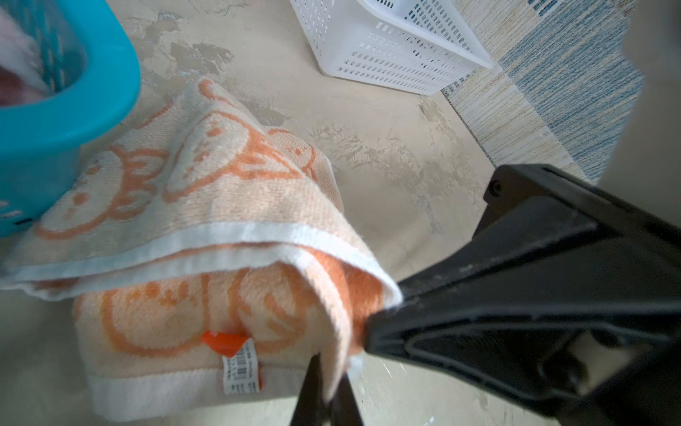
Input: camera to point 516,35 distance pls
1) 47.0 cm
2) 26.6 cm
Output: 1)
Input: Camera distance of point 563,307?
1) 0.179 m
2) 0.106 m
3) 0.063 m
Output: 3)
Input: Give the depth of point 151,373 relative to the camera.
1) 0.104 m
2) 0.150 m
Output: 1)
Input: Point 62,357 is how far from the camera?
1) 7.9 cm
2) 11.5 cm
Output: 2)
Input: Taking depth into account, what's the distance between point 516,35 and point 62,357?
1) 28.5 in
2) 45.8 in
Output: 1)
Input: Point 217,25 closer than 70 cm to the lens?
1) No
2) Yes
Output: 2)
